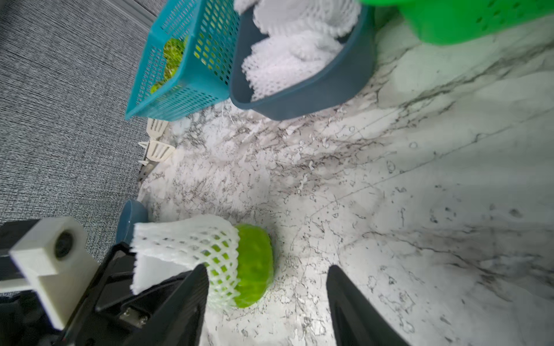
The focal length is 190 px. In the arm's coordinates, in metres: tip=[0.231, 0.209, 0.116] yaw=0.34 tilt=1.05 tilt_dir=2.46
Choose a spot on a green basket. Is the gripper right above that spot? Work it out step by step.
Green basket: at (445, 22)
Spot straight below the gripper: (353, 265)
Error right in the picture ≈ 0.099 m
Error up in the picture ≈ 0.148 m
Picture right, in the arm's axes = (cos(yaw), sin(yaw)) = (cos(0.34), sin(0.34)) = (0.943, 0.333)
Picture up, in the arm's axes = (-sin(yaw), cos(yaw)) = (-0.333, 0.943)
Move = error right × picture right + error up × picture up = 0.099 × (0.943, 0.333) + 0.148 × (-0.333, 0.943) = (0.044, 0.173) m
New position = tip + move = (0.231, 0.209) + (0.044, 0.173) = (0.275, 0.382) m
Distance to move = √(0.044² + 0.173²) = 0.179 m
Lined up (within 0.02 m)? 0.179 ≥ 0.02, so no
